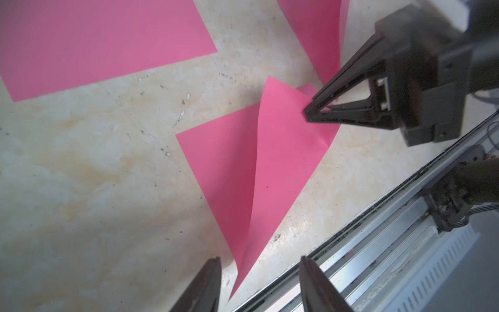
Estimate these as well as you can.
<question>Camera distance of the pink paper at (255, 153)?
[A] 4.0 inches
[B] 7.8 inches</question>
<answer>[B] 7.8 inches</answer>
<question>What lateral offset separates the pink paper at (255, 153) from the gripper's fingertips? In inches, please.</question>
<answer>0.1 inches right</answer>
